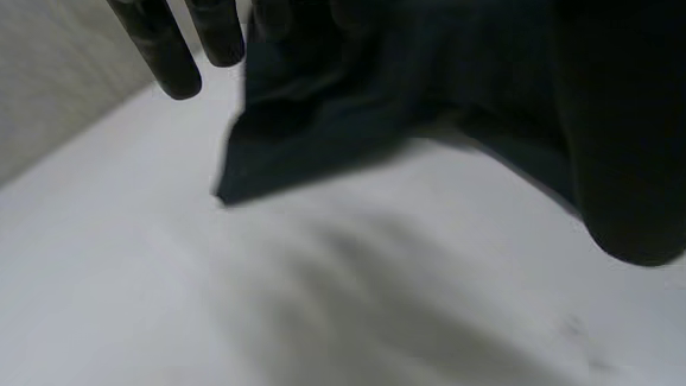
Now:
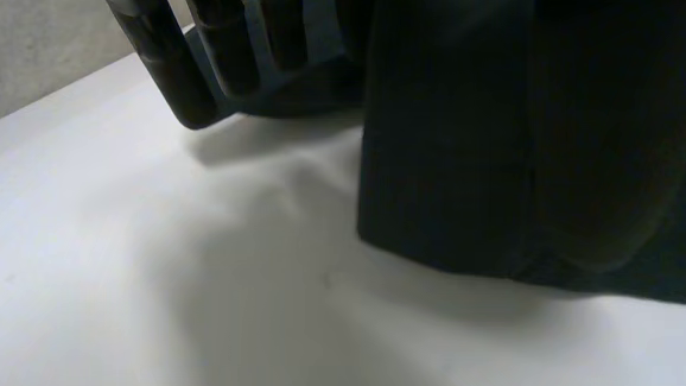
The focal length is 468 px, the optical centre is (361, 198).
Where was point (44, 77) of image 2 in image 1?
[15, 160]
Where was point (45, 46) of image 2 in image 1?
[12, 134]
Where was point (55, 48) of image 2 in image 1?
[21, 134]
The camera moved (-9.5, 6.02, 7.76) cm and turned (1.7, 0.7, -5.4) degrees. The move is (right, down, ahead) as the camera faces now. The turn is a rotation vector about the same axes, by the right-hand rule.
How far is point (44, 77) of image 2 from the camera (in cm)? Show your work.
Match in image 1: (15, 160)
Lens distortion: small
With the camera's turn undone = (15, 160) rotated by (-1.7, -0.7, 5.4) degrees = (12, 141)
Parallax in y = 141 − 77 = 64 px
Pixels from centre = 141 − 198 = -57 px
Depth = (focal length × move down − pixels from centre × move ahead) ÷ parallax = (468 × 6.02 − (-57) × 7.76) ÷ 64 = (2817.36 − (-442.32)) ÷ 64 = 3259.68 ÷ 64 = 50.9 cm
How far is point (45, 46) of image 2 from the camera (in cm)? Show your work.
Match in image 1: (12, 134)
Lens distortion: small
With the camera's turn undone = (12, 134) rotated by (-1.7, -0.7, 5.4) degrees = (12, 115)
Parallax in y = 115 − 46 = 69 px
Pixels from centre = 115 − 198 = -83 px
Depth = (focal length × move down − pixels from centre × move ahead) ÷ parallax = (468 × 6.02 − (-83) × 7.76) ÷ 69 = (2817.36 − (-644.08)) ÷ 69 = 3461.44 ÷ 69 = 50.2 cm
